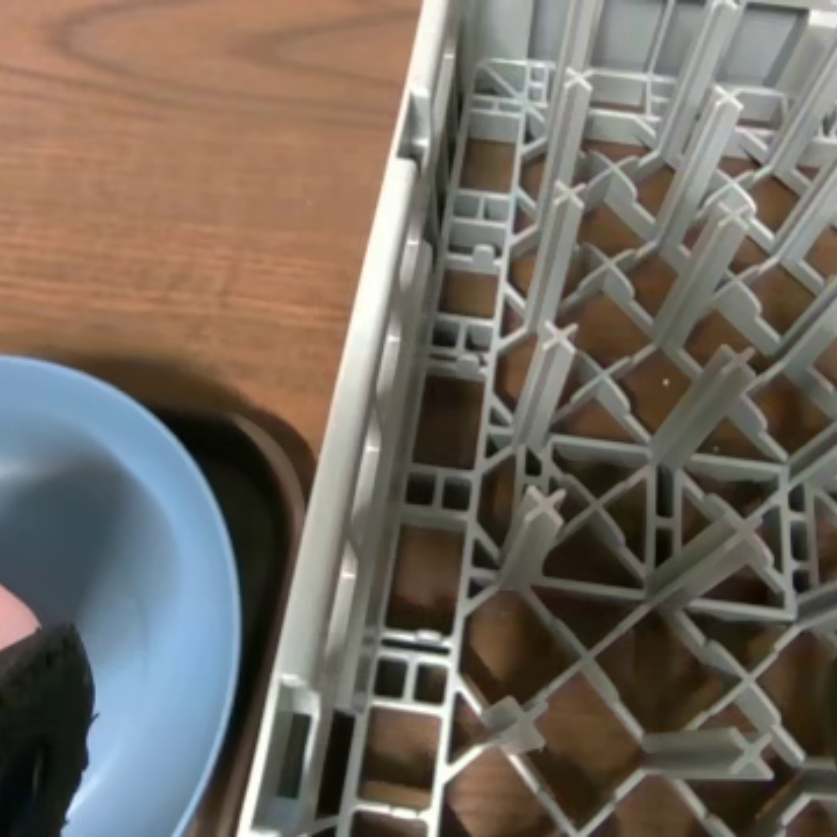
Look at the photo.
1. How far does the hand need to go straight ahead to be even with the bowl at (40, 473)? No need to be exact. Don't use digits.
Eighteen centimetres.
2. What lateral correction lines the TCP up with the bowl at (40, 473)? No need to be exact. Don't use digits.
Sixteen centimetres to the left.
